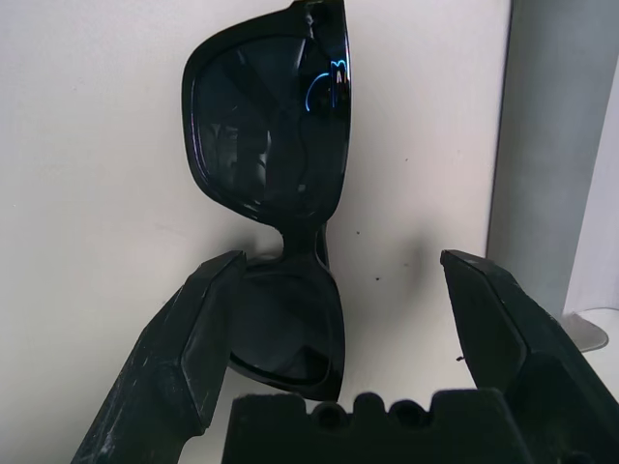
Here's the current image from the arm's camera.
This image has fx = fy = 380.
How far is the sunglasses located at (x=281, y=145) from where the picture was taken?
The sunglasses located at (x=281, y=145) sits about 4.3 in away.
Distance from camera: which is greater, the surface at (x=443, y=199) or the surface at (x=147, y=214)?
Farther: the surface at (x=443, y=199)
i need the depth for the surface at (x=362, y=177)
I'd say 5.6 in.
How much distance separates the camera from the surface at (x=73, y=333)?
The surface at (x=73, y=333) sits about 5.5 in away.
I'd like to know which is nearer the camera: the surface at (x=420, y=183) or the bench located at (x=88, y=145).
The bench located at (x=88, y=145).
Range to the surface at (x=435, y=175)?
5.8 in, roughly.
